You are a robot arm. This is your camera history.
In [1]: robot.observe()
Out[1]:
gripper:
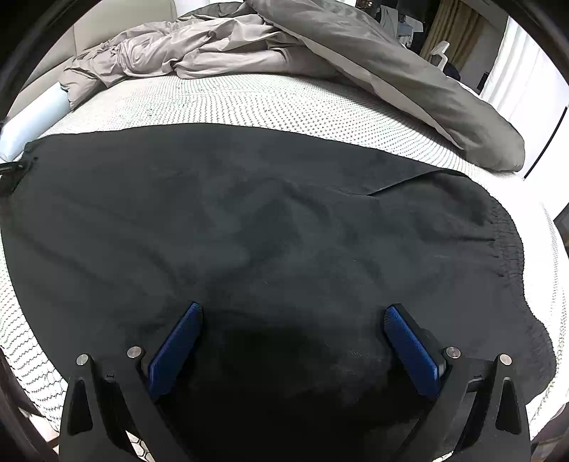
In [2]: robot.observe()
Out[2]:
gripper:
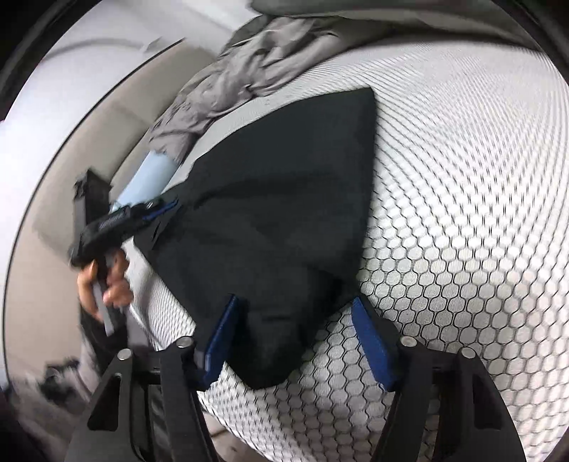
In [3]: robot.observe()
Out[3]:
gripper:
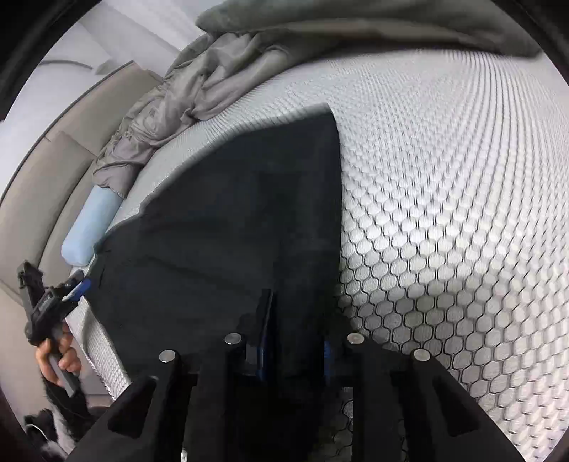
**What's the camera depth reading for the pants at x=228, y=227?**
7.2 inches

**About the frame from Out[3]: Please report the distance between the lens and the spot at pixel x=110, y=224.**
25.0 inches

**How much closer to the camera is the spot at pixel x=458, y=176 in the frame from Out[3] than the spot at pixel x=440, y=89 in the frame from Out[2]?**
1.8 inches

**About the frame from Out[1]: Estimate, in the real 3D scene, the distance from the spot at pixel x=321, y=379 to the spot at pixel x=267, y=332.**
1.6 inches

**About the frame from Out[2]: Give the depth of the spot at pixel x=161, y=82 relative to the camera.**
47.5 inches

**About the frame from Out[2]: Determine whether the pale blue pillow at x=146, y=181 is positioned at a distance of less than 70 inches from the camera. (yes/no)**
yes

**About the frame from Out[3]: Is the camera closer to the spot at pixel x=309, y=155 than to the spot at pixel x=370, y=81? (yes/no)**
yes

